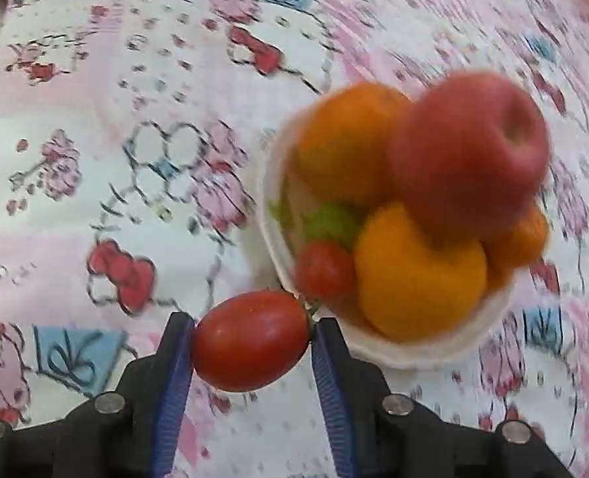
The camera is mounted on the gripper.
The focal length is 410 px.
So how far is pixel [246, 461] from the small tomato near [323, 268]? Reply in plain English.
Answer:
Looks like 11.5 centimetres.
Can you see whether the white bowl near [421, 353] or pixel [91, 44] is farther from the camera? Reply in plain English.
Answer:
That's pixel [91, 44].
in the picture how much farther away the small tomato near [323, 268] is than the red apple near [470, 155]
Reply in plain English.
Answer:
Estimated 6.0 centimetres.
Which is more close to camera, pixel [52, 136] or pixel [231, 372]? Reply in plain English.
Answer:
It looks like pixel [231, 372] is nearer.
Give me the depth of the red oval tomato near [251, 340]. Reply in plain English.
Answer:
Depth: 11.2 centimetres.
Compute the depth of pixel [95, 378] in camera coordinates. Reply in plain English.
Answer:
Maybe 19.1 centimetres.
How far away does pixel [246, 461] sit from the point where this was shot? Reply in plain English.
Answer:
It's 19.8 centimetres away.
